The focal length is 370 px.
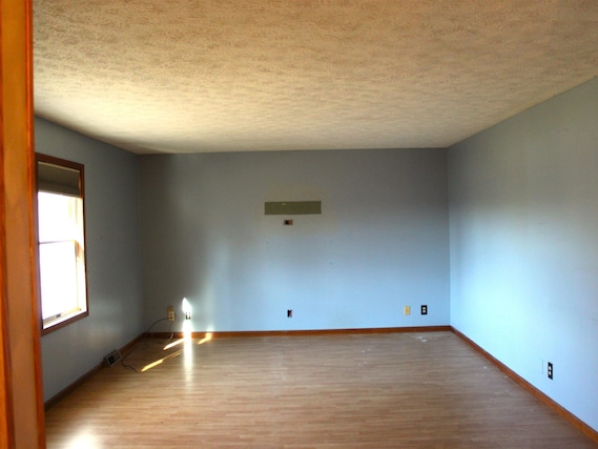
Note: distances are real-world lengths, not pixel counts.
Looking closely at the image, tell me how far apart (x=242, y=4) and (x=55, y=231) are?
297cm

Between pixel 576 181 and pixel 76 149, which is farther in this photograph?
pixel 76 149

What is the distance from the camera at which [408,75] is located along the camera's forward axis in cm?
225

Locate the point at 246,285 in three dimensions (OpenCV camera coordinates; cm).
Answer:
(-70, 82, 499)

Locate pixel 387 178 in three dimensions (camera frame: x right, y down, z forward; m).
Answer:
(1.20, -0.63, 4.97)

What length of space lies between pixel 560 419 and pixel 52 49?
158 inches

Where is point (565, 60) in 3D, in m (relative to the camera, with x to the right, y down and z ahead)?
(1.53, -0.94, 2.05)

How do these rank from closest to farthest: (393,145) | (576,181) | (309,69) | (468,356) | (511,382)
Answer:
(309,69)
(576,181)
(511,382)
(468,356)
(393,145)

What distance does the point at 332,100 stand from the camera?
274cm

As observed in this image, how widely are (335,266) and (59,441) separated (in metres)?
3.34

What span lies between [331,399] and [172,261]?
2896mm

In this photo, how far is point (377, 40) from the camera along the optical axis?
5.86ft

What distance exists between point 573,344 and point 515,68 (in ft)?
6.49

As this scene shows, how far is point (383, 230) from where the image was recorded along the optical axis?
4.97 meters

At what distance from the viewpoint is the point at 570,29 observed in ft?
5.53

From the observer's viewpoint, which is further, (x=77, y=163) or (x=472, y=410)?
(x=77, y=163)

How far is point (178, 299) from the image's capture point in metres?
5.01

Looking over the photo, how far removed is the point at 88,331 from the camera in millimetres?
3782

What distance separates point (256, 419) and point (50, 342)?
1875 mm

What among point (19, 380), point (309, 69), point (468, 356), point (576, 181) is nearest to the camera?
point (19, 380)

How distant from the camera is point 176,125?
3454mm

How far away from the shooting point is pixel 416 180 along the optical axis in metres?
4.97
